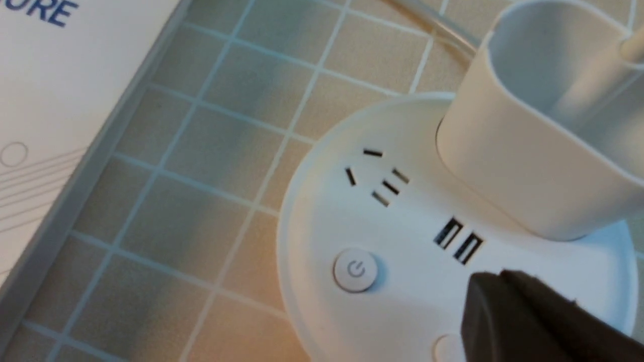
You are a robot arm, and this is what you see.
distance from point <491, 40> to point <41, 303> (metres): 0.19
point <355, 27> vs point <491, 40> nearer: point <491, 40>
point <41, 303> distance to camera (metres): 0.18
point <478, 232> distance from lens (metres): 0.16
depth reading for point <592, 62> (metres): 0.13
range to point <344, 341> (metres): 0.15
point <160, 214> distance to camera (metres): 0.20
